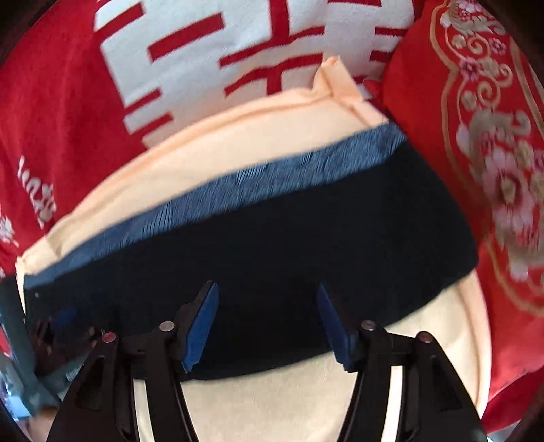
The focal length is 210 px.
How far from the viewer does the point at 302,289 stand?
0.548ft

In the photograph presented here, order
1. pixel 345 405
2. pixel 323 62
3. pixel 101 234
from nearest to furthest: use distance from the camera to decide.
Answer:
1. pixel 345 405
2. pixel 323 62
3. pixel 101 234

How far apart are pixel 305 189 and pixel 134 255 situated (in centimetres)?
20.6

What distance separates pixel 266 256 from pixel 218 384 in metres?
0.13

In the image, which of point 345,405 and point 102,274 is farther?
point 102,274

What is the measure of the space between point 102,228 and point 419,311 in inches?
16.61

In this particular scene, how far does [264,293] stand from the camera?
0.17 m

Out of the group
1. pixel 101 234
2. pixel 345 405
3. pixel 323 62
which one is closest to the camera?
pixel 345 405

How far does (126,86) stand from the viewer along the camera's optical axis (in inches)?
6.11

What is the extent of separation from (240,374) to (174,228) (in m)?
0.16

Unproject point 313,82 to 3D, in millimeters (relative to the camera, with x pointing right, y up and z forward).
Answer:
(57, 192, 215)

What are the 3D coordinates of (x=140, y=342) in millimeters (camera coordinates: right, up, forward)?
(-53, -45, 66)

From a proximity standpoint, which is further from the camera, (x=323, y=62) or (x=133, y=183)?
(x=133, y=183)

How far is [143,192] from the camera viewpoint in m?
0.25

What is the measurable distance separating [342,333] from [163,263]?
0.614ft

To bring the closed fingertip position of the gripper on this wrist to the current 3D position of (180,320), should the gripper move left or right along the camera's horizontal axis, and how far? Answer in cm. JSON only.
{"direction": "left", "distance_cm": 4.1}

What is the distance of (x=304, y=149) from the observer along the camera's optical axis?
0.713 ft

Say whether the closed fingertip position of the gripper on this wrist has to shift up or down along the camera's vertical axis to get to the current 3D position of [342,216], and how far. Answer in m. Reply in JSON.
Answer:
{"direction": "up", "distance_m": 0.051}

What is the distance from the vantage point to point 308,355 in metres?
0.15

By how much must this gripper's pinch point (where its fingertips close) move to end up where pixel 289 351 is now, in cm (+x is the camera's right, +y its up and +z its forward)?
(1.6, -6.1, 2.4)

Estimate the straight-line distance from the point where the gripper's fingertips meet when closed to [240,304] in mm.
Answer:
55

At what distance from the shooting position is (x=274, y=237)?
0.612 feet

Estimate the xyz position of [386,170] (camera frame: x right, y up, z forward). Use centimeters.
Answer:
(12.0, 6.4, 18.3)

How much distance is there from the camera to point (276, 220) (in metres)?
0.19

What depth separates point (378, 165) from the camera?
0.19 m

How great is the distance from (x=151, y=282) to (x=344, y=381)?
0.21m
